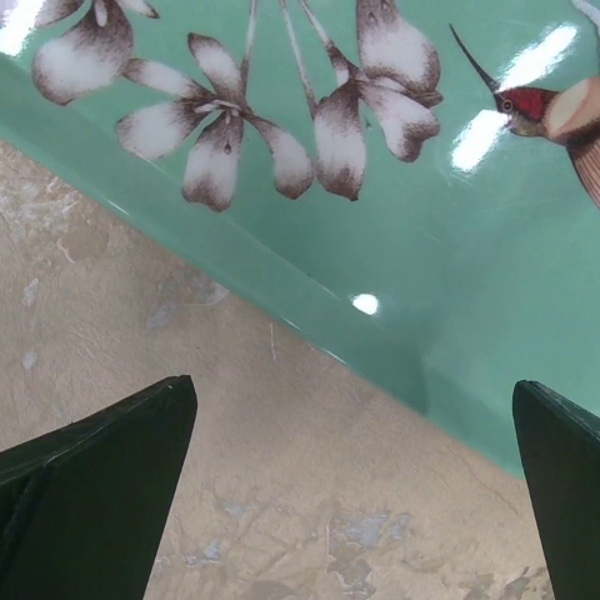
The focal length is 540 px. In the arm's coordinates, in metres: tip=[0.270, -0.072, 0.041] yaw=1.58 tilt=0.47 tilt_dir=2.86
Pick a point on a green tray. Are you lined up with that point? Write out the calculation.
Green tray: at (466, 281)
Spot straight below the gripper: (342, 344)
Error right in the picture: about 0.041 m
Error up in the picture: about 0.019 m
Picture right, in the arm's axes = (cos(yaw), sin(yaw)) = (cos(1.58), sin(1.58)) = (-0.009, 1.000)
Picture up, in the arm's axes = (-sin(yaw), cos(yaw)) = (-1.000, -0.009)
Move = error right * picture right + error up * picture up = 0.041 * (-0.009, 1.000) + 0.019 * (-1.000, -0.009) = (-0.019, 0.041) m
Target = tip + move = (0.270, -0.072) + (-0.019, 0.041) = (0.251, -0.031) m
Length of the move = sqrt((-0.019)^2 + 0.041^2) = 0.045 m
Lined up (within 0.02 m)? 0.045 >= 0.02, so no
